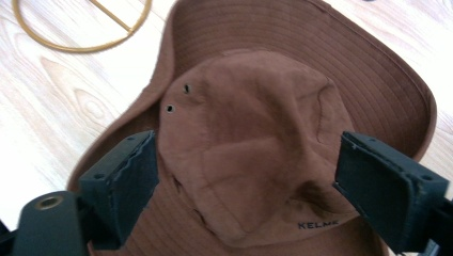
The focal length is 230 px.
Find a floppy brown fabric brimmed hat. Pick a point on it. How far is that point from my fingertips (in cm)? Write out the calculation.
Where the fingertips would meet: at (244, 141), depth ≈ 11.2 cm
Floppy brown fabric brimmed hat: at (276, 77), depth ≈ 15.4 cm
Forward = object depth − fingertip depth = 15.4 − 11.2 = 4.2 cm
Right of the fingertips ≈ 2.4 cm
Down from the fingertips ≈ -4.0 cm
Straight-line distance = √(forward² + right² + down²) = √(4.2² + 2.4² + (-4.0)²) = 6.3 cm
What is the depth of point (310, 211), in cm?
18.3
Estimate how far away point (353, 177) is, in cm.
8.5
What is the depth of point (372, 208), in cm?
7.6
